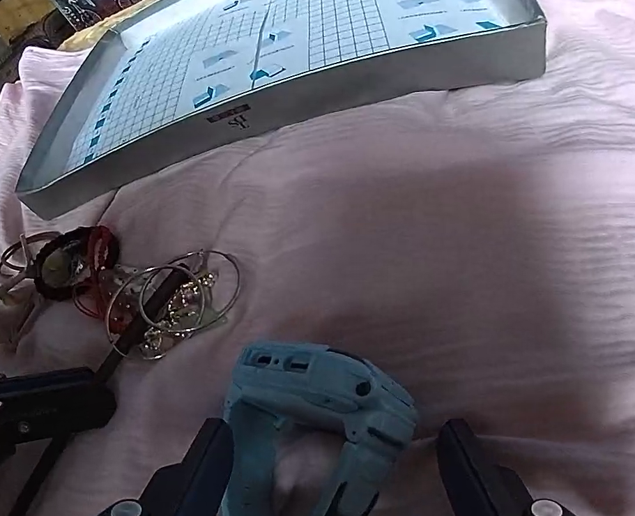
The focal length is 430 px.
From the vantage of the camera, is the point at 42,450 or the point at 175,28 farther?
the point at 175,28

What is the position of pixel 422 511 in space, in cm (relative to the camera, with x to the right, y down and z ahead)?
(2.7, 6.6, 9.6)

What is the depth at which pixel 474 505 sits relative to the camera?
74mm

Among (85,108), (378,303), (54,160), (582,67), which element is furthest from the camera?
(85,108)

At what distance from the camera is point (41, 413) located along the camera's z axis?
0.406 ft

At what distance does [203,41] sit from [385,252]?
272 millimetres

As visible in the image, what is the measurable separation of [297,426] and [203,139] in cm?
16.1

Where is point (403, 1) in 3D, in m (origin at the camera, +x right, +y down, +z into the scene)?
(0.056, -0.180, 0.256)

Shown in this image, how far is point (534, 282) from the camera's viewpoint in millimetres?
123

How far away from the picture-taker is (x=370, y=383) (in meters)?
0.095

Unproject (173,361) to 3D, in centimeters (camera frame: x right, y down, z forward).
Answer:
(-5.3, 3.7, 14.7)

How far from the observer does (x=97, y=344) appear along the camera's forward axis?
0.540 feet

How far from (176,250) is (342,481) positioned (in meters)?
0.138

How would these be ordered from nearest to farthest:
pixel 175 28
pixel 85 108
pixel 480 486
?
pixel 480 486 → pixel 85 108 → pixel 175 28

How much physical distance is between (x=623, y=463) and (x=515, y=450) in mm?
32

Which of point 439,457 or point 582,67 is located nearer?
point 439,457

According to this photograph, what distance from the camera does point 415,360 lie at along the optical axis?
123 millimetres

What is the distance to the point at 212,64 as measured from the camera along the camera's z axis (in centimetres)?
28.7

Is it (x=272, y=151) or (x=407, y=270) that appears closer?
(x=407, y=270)

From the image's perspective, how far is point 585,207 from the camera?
5.13 inches

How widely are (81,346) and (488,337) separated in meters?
0.164

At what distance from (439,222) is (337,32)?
176 millimetres

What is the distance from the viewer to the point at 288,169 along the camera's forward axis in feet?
0.627
